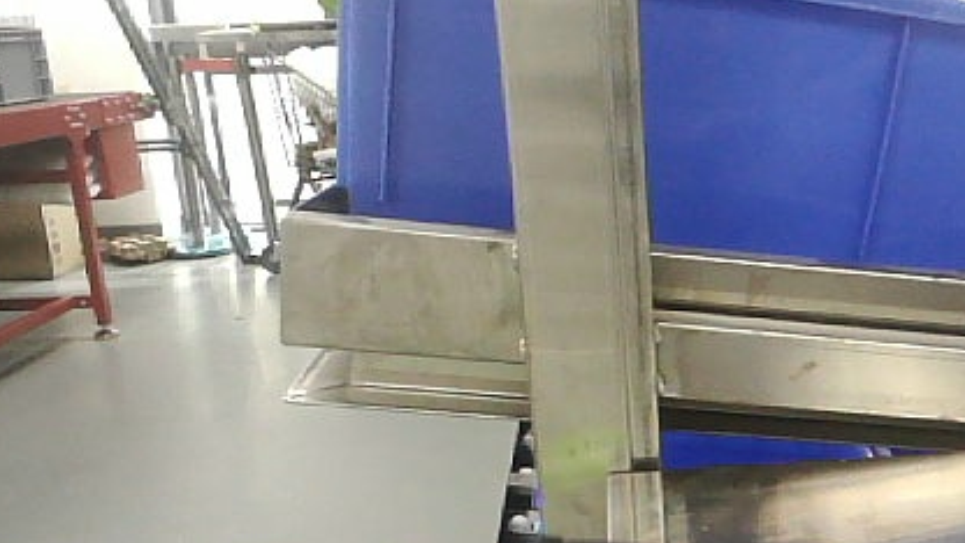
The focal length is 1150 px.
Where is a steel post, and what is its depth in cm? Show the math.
Position in the image: (574, 214)
Edges: (516, 212), (646, 204)
Size in the image = √((646 - 516)² + (212 - 204)²) = 130 px
Actual size ≈ 6.0 cm
Depth = focal length · actual size / size in the image = 1150 · 6.0 / 130 = 53.1 cm
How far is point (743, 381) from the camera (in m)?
0.566
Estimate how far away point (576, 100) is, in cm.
51.5
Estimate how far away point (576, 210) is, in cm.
53.0
